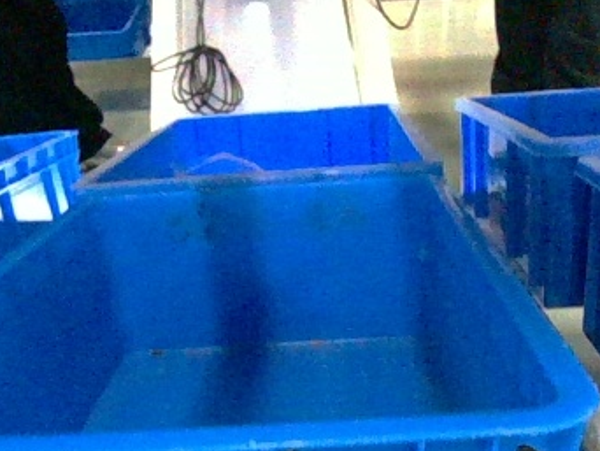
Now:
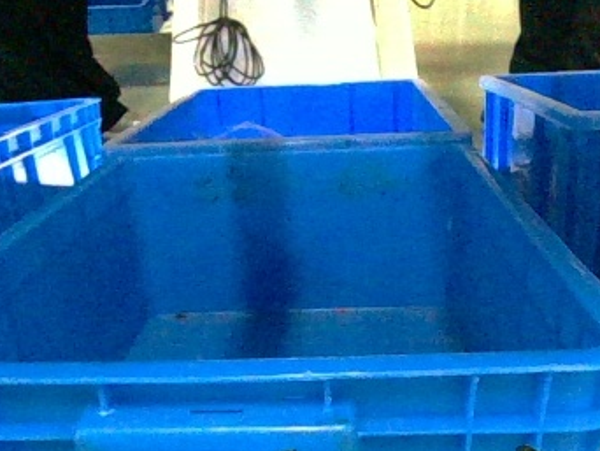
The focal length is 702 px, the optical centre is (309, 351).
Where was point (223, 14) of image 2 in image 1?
[200, 42]
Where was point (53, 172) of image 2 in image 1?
[30, 208]
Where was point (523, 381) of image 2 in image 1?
[473, 444]
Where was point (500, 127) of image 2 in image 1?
[476, 149]
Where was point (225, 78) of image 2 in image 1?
[204, 105]
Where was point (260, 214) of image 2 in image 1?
[232, 250]
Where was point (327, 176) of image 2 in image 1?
[297, 210]
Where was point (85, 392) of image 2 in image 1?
out of view
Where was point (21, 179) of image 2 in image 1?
out of view
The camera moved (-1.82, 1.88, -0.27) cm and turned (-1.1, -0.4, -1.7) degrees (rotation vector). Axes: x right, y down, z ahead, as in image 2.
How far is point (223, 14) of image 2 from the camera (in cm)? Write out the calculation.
Same point in image 1: (200, 42)
Lens distortion: small
With the camera's turn undone = (200, 42) rotated by (1.1, 0.4, 1.7) degrees = (214, 23)
Parallax in x = 214 - 223 = -9 px, too small to triangulate
Estimated depth ≈ 138.2 cm
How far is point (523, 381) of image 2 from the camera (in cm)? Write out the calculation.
Same point in image 1: (473, 444)
Lens distortion: small
With the camera's turn undone = (473, 444) rotated by (1.1, 0.4, 1.7) degrees = (475, 435)
Parallax in y = 435 - 381 = 54 px
Pixels from centre = 435 - 351 = 84 px
Depth = (focal length * move down - pixels from centre * move ahead) / parallax = (702 * 1.88 - 84 * (-0.27)) / 54 = (1319.76 - (-22.68)) / 54 = 1342.44 / 54 = 24.9 cm
